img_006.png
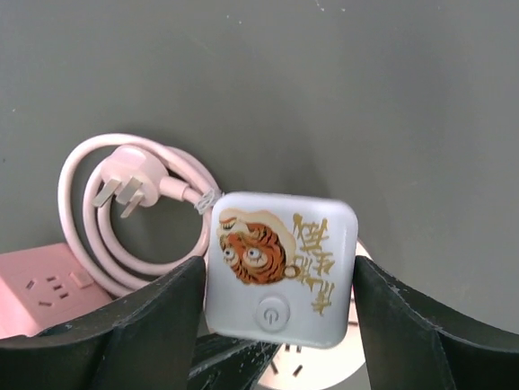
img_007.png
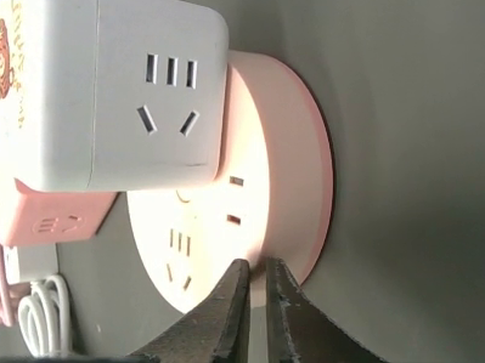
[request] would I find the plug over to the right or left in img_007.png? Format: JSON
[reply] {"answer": "left"}
